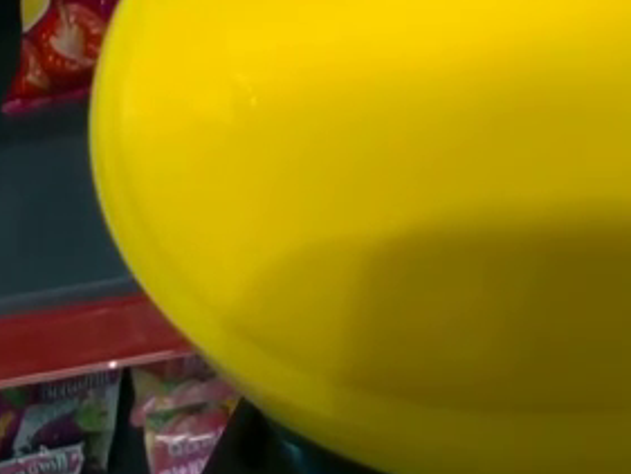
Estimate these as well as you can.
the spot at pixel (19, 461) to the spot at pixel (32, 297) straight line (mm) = 444
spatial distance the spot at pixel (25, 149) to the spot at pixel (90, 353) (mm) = 164
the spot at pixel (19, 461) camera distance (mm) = 782
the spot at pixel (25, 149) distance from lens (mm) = 506
